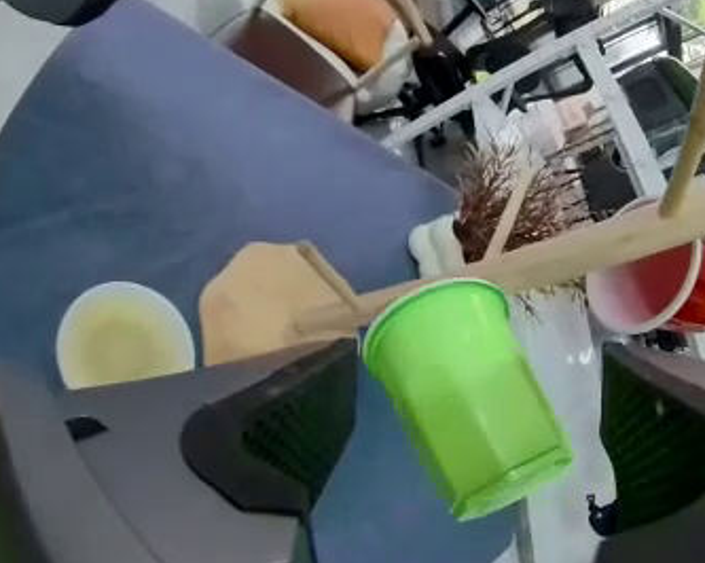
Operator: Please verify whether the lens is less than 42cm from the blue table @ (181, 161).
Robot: yes
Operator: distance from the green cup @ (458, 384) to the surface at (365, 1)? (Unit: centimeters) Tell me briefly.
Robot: Roughly 146.7cm.
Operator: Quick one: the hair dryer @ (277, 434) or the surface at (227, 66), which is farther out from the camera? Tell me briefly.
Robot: I don't see the hair dryer anywhere in the frame.
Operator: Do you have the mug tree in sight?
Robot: yes
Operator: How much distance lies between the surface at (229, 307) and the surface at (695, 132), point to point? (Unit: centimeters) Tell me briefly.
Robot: It comes to 31.4cm.
